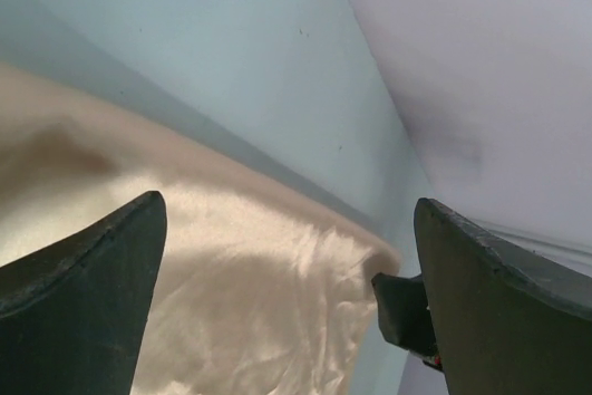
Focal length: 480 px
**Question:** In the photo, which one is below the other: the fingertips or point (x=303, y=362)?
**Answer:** Point (x=303, y=362)

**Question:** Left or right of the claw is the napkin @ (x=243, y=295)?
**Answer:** Left

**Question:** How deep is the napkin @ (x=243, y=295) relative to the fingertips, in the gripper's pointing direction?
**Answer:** 31 millimeters

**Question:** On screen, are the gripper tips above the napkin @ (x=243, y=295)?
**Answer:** Yes

